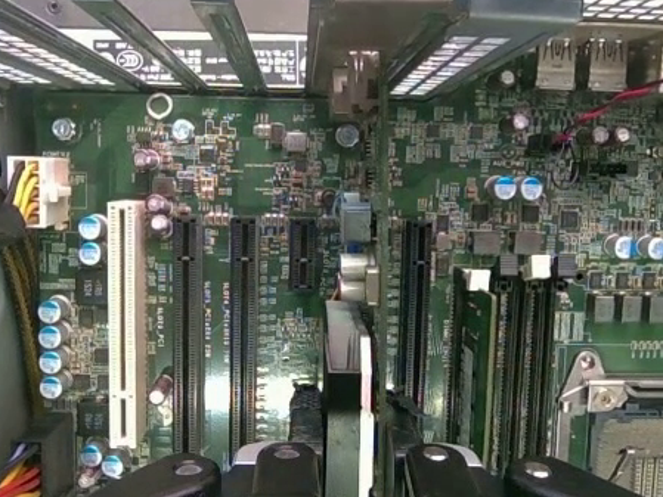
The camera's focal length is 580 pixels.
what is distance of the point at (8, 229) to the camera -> It's roughly 16.2 cm from the lens.
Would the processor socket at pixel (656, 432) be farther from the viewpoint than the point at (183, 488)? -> Yes
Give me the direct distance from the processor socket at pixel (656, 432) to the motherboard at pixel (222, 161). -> Straight line: 19.4 cm.
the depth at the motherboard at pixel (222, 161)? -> Estimated at 20.6 cm.
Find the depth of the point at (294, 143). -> Its depth is about 20.6 cm.
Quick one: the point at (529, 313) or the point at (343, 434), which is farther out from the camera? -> It would be the point at (529, 313).
